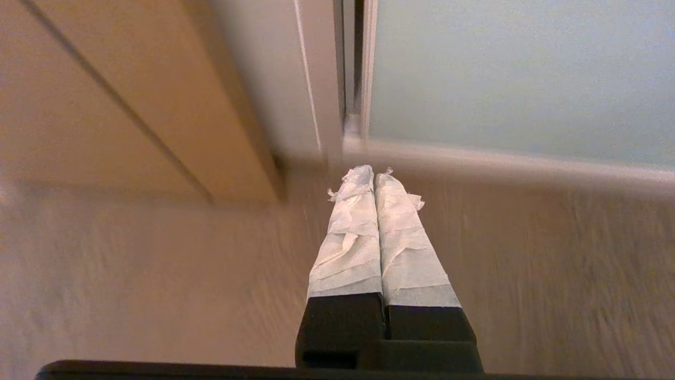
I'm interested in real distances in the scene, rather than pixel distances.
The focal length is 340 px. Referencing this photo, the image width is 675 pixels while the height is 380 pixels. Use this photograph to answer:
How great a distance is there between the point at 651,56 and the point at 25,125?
916mm

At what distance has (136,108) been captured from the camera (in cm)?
46.4

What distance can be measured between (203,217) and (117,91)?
372 millimetres

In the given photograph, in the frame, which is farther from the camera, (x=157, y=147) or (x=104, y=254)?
(x=104, y=254)

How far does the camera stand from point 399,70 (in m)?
0.54

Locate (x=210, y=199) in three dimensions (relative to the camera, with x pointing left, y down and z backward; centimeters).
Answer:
(27.7, 1.0, -73.9)

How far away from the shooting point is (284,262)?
71.1cm

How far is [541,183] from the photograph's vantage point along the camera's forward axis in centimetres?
76.2

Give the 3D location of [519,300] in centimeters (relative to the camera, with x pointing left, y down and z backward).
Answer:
(-35.4, 20.7, -66.8)

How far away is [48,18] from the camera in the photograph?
342mm

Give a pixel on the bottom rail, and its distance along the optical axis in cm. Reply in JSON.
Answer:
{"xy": [501, 163], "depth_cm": 72.9}

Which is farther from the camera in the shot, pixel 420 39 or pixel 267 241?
pixel 267 241

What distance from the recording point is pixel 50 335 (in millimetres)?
666

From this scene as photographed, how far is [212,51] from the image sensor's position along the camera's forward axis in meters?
0.37

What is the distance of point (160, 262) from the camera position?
28.26 inches

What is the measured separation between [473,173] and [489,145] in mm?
86

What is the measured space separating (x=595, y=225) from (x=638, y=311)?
0.18m
